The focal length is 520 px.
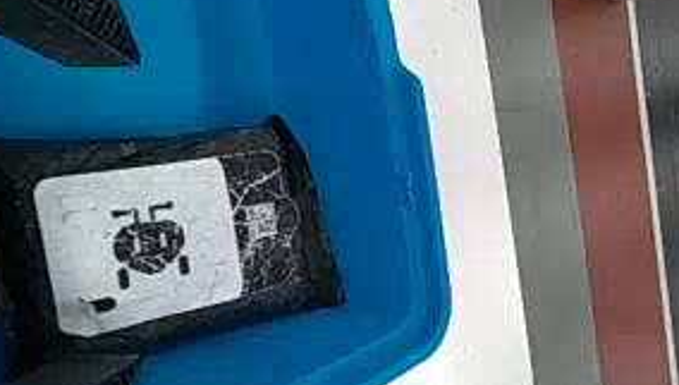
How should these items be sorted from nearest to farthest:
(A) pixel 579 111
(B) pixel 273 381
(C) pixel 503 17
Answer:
(B) pixel 273 381 < (C) pixel 503 17 < (A) pixel 579 111

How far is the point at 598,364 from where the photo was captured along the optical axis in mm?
2206

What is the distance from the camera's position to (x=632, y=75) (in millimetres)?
2730

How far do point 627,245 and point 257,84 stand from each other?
8.915 feet

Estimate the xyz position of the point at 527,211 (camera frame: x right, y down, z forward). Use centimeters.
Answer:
(67.8, 7.0, 189.4)

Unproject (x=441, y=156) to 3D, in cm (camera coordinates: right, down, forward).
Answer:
(6.8, -2.4, 35.4)

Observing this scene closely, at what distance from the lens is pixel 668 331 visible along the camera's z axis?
9.252ft

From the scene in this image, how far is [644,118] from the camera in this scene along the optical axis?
2.81 meters

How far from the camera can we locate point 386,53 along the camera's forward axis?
22.4cm

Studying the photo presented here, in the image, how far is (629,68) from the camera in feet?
8.93

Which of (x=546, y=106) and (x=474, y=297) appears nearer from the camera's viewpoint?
(x=474, y=297)

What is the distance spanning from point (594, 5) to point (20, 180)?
279.4cm

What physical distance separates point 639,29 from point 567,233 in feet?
4.89

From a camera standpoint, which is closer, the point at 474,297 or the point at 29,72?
the point at 29,72

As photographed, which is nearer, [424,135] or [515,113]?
[424,135]

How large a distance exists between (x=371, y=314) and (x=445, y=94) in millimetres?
186

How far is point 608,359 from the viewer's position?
229.9 centimetres

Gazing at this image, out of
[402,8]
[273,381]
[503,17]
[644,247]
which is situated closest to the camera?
[273,381]

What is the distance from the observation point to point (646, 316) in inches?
103.42

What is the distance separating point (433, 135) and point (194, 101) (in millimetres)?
171

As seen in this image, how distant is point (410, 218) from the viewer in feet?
0.75

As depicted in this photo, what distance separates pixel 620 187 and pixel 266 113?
2668mm

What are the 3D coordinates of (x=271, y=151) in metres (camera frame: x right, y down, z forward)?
(-0.031, -0.018, 0.233)
